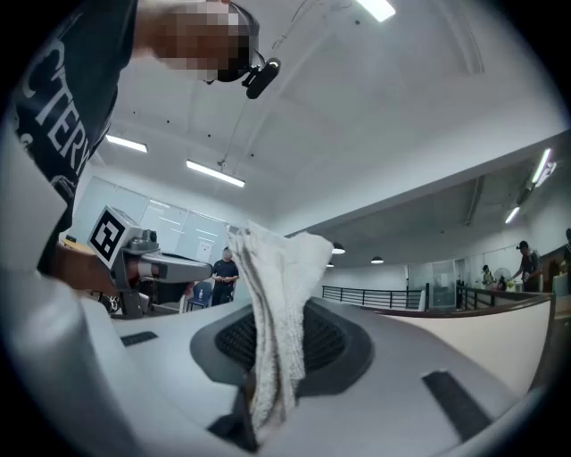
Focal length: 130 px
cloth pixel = <277, 307>
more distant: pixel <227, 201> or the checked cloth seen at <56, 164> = Can't see any checked cloth
